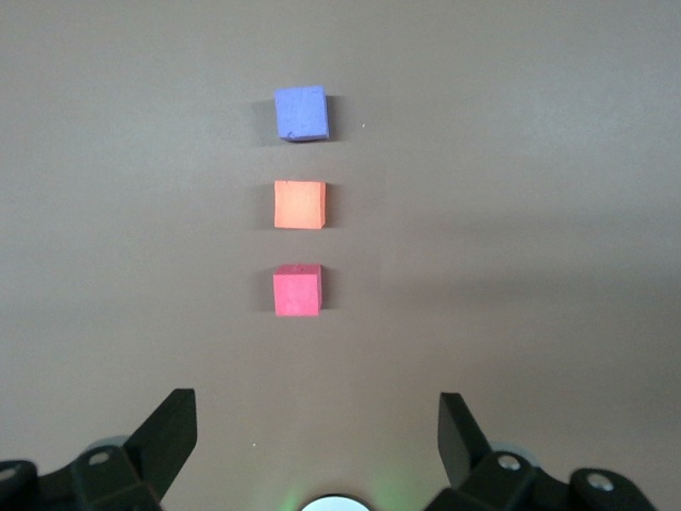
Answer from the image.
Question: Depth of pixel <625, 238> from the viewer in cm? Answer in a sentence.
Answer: It's roughly 59.5 centimetres from the lens.

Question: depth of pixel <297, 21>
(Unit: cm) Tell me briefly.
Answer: Close to 54.6 centimetres.

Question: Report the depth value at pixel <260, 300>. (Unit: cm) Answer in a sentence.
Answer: That's 62.8 centimetres.

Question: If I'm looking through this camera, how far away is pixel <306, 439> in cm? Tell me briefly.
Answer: 67.6 centimetres from the camera.

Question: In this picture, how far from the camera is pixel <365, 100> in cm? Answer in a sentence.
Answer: It's 56.5 centimetres away.

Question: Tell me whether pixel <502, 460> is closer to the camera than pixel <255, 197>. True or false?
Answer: true

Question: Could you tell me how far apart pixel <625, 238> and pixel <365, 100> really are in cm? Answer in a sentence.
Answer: It comes to 42.5 centimetres.

